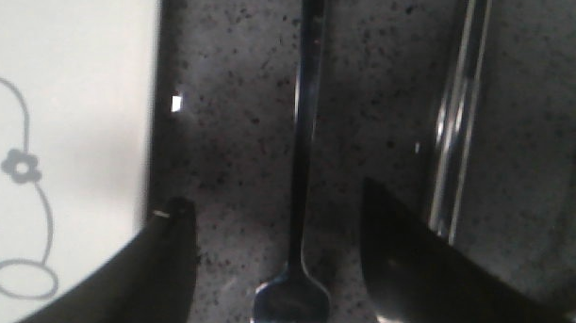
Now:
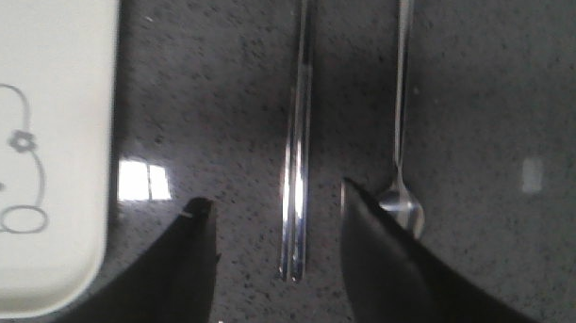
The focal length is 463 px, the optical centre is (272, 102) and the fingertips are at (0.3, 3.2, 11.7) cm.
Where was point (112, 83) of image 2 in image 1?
[151, 90]
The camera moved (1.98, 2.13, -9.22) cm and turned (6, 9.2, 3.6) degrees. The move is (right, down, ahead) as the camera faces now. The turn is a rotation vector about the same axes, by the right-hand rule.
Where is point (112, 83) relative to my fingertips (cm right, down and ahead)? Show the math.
In image 1: (151, 90)
Lens distortion: small
Without the rotation = (151, 90) rotated by (-6, -9.2, -3.6) degrees = (68, 150)
Parallax in y = 150 - 83 = 67 px
Pixels from centre = 150 - 102 = 48 px
Depth = (focal length × move down - pixels from centre × move ahead) / parallax = (463 × 2.13 - 48 × (-9.22)) / 67 = (986.19 - (-442.56)) / 67 = 1428.75 / 67 = 21.3 cm
Right of the camera = (x - centre x) × depth / focal length = (112 - 272) × 21.3 / 463 = -7.4 cm
Down from the camera = (y - centre y) × depth / focal length = (83 - 102) × 21.3 / 463 = -0.9 cm
Offset = (right, down, depth) - fingertips = (-7.4, -0.9, 21.3) - (0.3, 3.2, 11.7) = (-7.7, -4.1, 9.6) cm
Would closing now pinch that exact spot? no
